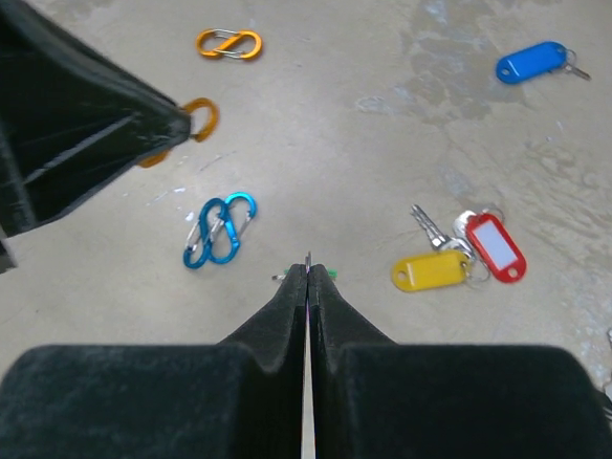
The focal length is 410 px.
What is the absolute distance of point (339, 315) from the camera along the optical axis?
0.311ft

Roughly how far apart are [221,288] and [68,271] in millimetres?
115

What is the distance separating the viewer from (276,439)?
0.06 m

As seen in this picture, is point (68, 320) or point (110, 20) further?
point (110, 20)

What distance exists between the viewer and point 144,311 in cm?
28.4

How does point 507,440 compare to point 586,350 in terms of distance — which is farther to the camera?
point 586,350

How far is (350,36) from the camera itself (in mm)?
305

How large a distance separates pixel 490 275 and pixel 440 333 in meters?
0.05

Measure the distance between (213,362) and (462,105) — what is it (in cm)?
29.5

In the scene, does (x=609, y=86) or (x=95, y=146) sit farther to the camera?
(x=609, y=86)

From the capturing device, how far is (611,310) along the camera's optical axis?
0.821 feet

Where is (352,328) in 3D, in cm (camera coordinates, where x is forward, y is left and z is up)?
(8.7, -1.0, -2.1)

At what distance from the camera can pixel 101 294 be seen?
290mm

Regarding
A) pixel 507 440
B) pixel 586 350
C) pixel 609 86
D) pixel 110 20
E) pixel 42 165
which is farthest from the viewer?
pixel 110 20

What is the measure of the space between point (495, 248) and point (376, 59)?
158 mm

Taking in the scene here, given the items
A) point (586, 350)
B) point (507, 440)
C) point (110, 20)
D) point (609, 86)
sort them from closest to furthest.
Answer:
point (507, 440)
point (586, 350)
point (609, 86)
point (110, 20)

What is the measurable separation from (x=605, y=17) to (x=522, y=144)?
113 mm

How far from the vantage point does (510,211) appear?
0.27 m

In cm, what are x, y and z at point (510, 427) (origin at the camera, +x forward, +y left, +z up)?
(3.0, -1.5, -1.5)

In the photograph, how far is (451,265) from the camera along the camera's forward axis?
0.26 meters

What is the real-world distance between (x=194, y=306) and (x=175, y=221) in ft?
0.20

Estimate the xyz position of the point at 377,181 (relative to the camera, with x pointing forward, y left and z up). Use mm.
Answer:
(282, -49, 33)

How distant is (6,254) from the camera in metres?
0.12
